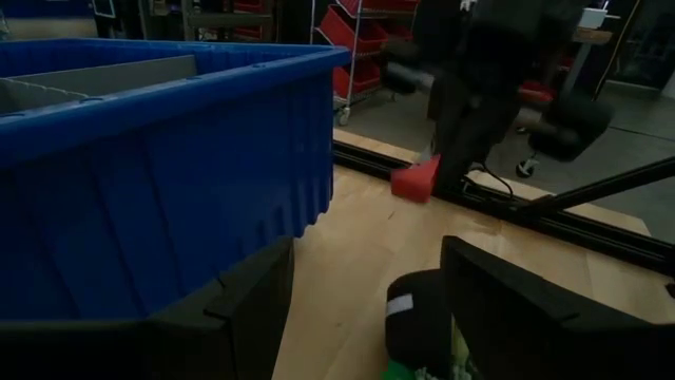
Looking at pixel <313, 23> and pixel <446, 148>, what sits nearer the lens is pixel <446, 148>.
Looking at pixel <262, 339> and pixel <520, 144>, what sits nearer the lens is pixel <262, 339>.
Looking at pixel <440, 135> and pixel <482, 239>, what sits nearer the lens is pixel <440, 135>.
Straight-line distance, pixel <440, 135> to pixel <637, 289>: 17 inches.
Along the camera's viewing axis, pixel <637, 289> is 19 inches out.
